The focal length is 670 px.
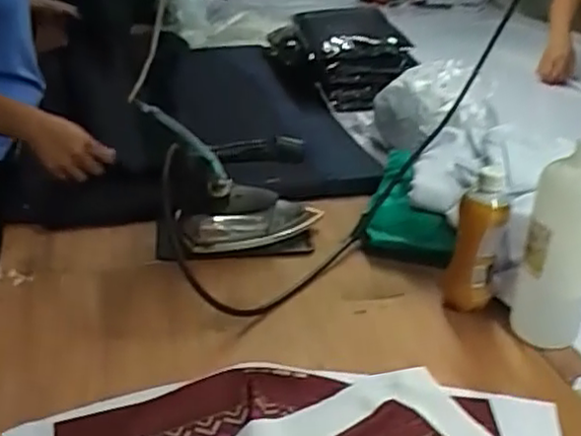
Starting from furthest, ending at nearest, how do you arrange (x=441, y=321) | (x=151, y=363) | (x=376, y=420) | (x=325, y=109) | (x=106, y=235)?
(x=325, y=109) > (x=106, y=235) > (x=441, y=321) > (x=151, y=363) > (x=376, y=420)

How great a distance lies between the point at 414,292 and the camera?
2.840ft

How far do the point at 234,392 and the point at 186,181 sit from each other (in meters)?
0.312

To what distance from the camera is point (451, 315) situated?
84.3 centimetres

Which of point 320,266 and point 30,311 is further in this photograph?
point 320,266

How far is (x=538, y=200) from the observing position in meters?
0.728

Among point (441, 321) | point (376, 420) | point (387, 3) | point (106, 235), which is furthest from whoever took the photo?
point (387, 3)

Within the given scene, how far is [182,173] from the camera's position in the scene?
0.865 metres

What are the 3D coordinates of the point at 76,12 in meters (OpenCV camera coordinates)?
(-0.583, -0.561, 1.837)

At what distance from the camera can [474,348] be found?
78.2 centimetres

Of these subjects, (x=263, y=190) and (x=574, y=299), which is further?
(x=263, y=190)

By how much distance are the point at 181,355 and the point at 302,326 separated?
5.66 inches

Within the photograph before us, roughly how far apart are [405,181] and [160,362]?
0.453m

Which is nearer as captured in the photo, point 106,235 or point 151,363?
point 151,363

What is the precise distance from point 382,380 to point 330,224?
1.118 feet

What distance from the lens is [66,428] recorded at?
0.639m

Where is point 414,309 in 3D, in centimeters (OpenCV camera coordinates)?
(15.7, 11.5, 84.5)

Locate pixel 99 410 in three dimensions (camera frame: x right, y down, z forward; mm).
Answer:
(-186, 188, 657)

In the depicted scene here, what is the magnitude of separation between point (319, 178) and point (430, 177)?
201 millimetres

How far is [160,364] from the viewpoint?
29.41 inches

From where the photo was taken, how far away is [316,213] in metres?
0.998

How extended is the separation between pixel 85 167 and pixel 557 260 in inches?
26.36

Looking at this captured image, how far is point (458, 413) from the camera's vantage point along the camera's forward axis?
68.0 cm
